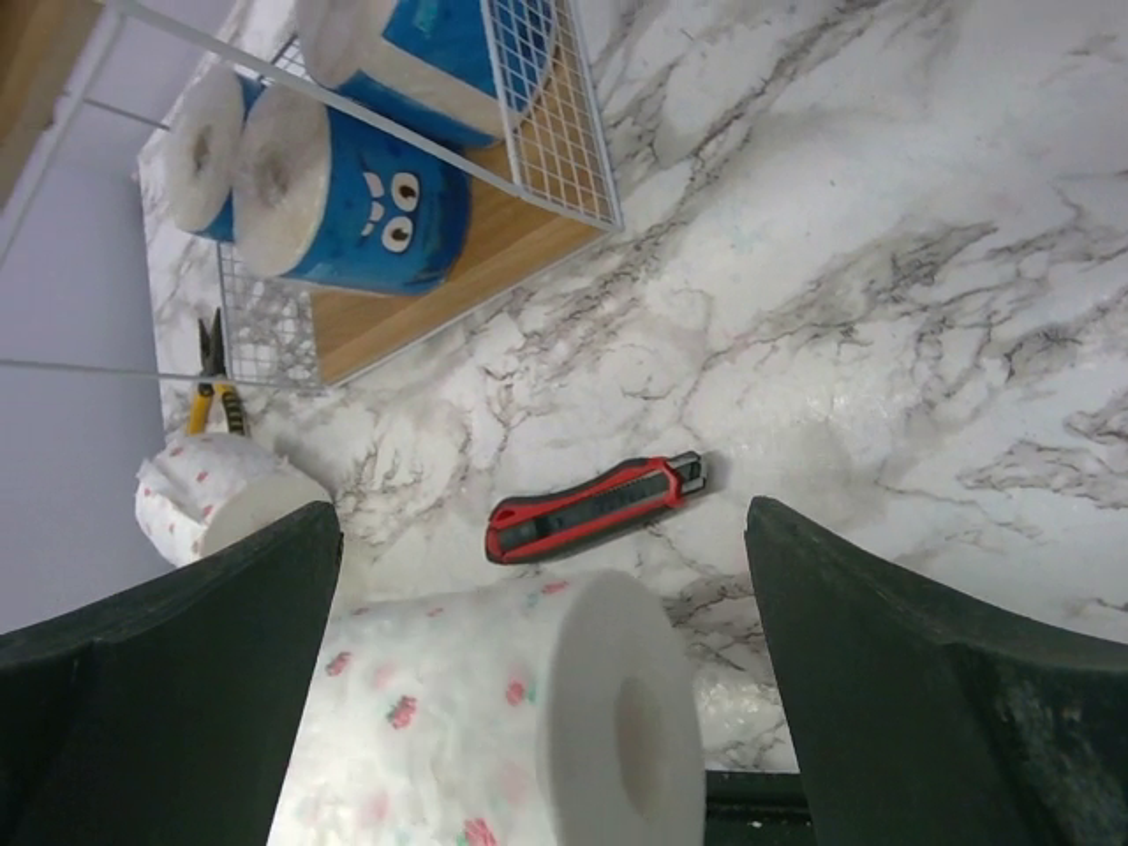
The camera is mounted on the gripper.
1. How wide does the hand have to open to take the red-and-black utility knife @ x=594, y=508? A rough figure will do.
Approx. 3 centimeters
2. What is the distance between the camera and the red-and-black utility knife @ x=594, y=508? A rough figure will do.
Approx. 37 centimeters
